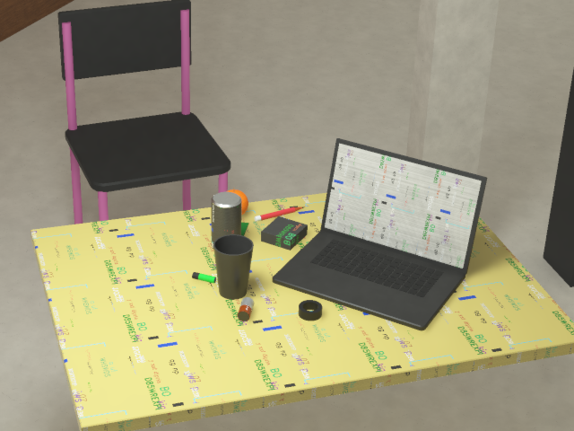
How much distance lies between the box seen at [283, 233] and the marker seen at [276, 214], point to point? Use feet. Return JSON. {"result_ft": 0.4}
How much distance lies between the spot at pixel [309, 188] and the cup seen at [233, 265], point to point? Use feet. Return JSON. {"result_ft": 7.0}
How much distance lies between the spot at pixel [450, 223] and the laptop seen at [389, 235], point to point? Use feet. Return JSON. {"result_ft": 0.5}
